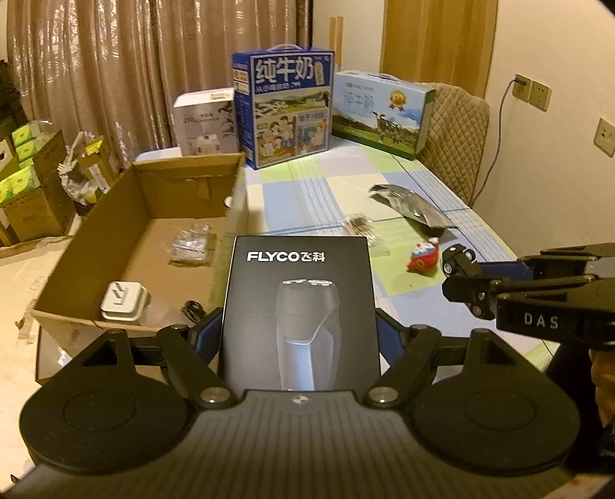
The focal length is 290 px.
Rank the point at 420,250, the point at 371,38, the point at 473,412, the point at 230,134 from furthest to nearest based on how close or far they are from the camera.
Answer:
the point at 371,38 > the point at 230,134 > the point at 420,250 > the point at 473,412

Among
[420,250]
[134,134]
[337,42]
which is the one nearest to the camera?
[420,250]

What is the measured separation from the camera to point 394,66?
749 millimetres

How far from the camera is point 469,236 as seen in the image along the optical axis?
0.499 meters

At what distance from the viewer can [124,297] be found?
1.097 feet

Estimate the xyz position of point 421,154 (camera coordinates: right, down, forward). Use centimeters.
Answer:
(40.9, -29.7, 88.5)

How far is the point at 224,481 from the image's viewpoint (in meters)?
0.035

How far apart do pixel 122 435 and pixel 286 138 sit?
67.9cm

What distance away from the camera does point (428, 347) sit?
3.14 inches

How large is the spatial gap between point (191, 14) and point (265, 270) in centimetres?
159.4

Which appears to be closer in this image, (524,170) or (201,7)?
(524,170)

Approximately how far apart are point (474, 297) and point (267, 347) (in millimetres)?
128

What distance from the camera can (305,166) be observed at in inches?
26.79

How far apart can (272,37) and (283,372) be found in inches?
63.69

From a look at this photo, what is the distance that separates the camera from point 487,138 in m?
0.925

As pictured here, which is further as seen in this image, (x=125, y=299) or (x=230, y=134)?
(x=230, y=134)

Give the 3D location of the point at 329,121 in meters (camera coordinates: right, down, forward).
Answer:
(0.075, -0.315, 0.698)

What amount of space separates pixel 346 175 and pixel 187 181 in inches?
14.29

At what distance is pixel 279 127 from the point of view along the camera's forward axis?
625 millimetres

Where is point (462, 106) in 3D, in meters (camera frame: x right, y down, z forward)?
(0.582, -0.489, 0.834)

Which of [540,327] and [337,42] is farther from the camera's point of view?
[337,42]

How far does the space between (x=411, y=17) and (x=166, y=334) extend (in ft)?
3.263

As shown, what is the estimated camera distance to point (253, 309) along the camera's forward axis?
12.5 centimetres
